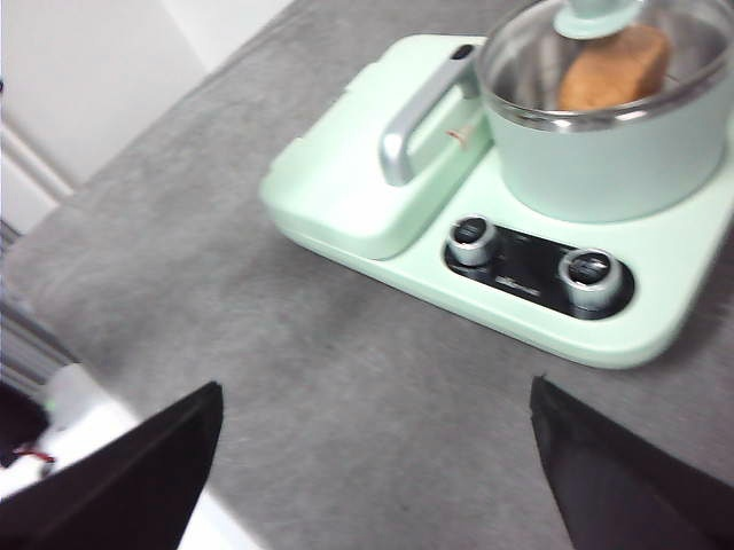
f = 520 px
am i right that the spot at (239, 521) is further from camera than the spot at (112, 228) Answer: No
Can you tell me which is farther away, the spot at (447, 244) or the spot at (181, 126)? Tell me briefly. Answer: The spot at (181, 126).
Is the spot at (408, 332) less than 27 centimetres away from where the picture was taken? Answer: No
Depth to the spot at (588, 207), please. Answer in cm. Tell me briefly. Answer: 35 centimetres or so.
